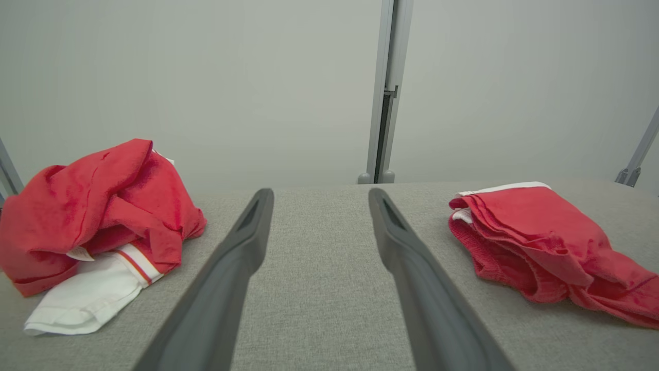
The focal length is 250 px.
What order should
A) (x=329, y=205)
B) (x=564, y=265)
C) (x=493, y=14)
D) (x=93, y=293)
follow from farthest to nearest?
(x=493, y=14) > (x=329, y=205) > (x=93, y=293) > (x=564, y=265)

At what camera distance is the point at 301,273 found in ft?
0.850

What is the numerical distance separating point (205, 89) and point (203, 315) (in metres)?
0.705

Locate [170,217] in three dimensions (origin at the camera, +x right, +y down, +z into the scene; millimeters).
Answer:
(-184, 26, 279)

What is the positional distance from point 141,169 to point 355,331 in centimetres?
31.2

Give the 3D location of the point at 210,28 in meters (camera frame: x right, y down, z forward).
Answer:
(-0.285, -0.393, 0.570)

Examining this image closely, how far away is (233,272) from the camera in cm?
7.0

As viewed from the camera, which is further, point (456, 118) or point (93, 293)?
point (456, 118)

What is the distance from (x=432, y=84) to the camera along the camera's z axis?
0.707 metres

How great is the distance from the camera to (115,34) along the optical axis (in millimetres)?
544

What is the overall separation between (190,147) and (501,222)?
28.92 inches

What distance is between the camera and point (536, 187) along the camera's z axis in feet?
0.983

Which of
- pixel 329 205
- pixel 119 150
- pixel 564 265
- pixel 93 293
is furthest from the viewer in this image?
pixel 329 205

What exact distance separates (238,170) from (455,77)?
0.687 metres

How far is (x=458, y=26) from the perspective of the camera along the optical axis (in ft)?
2.104

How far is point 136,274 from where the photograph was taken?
0.778 ft

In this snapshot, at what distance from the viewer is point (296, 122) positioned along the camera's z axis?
697 mm

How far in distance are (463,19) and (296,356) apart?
826 millimetres

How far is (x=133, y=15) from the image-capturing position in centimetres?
53.4

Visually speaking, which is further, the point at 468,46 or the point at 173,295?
the point at 468,46

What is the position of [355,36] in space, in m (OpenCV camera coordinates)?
(0.061, -0.400, 0.619)

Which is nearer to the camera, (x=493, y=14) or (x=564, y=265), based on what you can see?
(x=564, y=265)

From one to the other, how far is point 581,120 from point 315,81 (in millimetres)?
908
